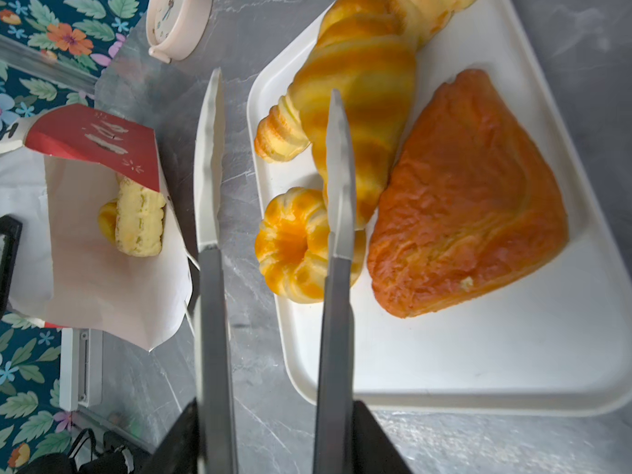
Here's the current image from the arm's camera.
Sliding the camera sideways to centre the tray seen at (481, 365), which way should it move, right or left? right
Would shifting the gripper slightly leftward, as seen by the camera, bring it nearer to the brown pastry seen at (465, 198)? no
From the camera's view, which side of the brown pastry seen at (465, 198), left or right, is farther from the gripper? right
